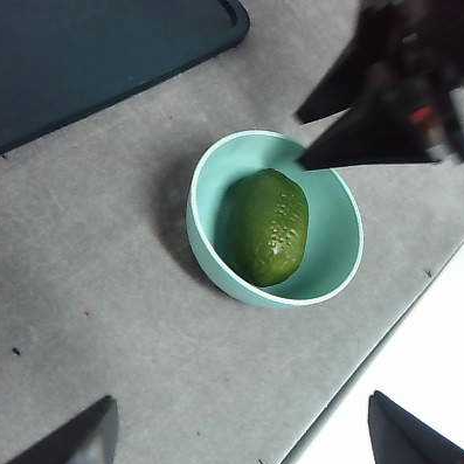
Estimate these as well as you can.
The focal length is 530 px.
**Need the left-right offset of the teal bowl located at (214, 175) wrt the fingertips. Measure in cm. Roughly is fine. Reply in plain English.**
With respect to the gripper tips, the lateral displacement of the teal bowl located at (214, 175) is 2 centimeters left.

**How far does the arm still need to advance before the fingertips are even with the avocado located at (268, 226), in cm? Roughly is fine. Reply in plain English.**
Moving straight along its axis, the tool tip reaches the level of the avocado located at (268, 226) after 22 centimeters.

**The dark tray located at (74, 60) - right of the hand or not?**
no

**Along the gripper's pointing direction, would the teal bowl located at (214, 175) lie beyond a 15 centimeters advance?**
yes

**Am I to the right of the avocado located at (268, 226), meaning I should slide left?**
no

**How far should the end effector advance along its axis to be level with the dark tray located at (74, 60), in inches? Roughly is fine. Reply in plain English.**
Counting only the direction the gripper points, the dark tray located at (74, 60) is ahead of the jaw tips by 12 inches.

